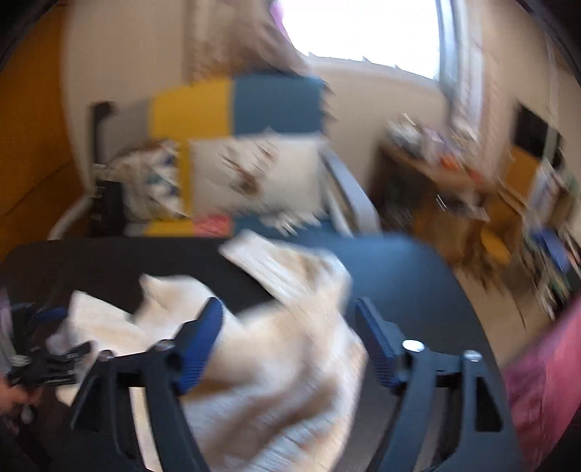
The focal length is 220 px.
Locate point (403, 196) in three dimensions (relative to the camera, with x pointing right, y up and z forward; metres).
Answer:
(0.647, 0.251, 1.091)

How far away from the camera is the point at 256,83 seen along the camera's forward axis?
2.350 feet

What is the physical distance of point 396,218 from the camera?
1.044 metres

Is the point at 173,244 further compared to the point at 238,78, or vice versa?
the point at 238,78

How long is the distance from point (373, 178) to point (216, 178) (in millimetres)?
896

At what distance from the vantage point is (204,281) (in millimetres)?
347

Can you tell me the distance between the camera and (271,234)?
75.0 centimetres

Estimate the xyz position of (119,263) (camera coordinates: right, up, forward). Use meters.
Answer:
(-0.354, -0.045, 0.374)

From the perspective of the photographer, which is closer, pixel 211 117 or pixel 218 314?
pixel 218 314

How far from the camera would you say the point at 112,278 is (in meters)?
0.342

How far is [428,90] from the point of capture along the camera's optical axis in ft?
2.815

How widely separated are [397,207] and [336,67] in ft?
2.644

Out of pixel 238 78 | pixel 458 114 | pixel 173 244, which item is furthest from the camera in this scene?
pixel 458 114

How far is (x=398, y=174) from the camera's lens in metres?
1.088

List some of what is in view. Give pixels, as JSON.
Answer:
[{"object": "sweater", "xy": [276, 363]}, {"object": "pink cloth", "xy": [545, 370]}]

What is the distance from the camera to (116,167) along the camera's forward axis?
719 millimetres

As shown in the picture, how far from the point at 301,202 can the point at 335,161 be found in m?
0.219

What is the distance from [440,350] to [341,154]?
1093 mm
